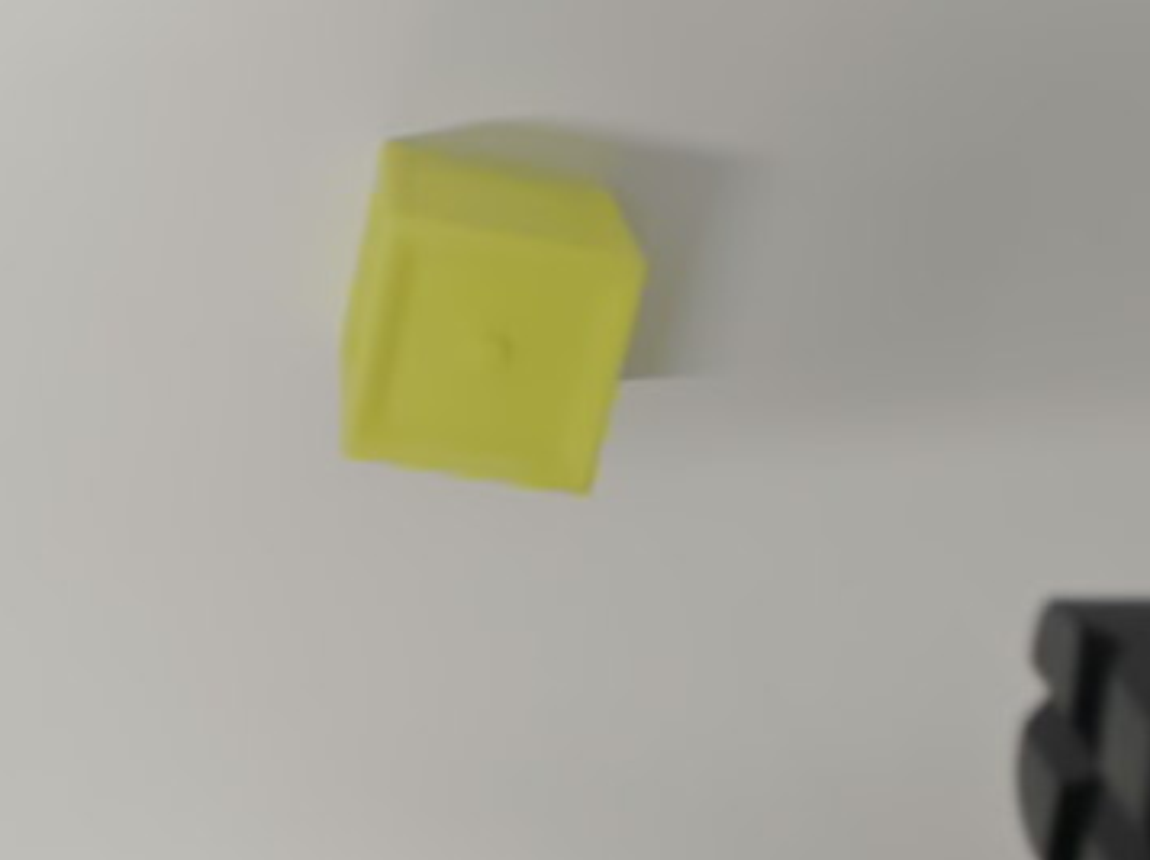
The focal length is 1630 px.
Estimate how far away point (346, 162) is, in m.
0.38
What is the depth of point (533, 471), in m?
0.34
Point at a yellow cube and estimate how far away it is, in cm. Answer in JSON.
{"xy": [494, 304], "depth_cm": 33.3}
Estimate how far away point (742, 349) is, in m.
0.39
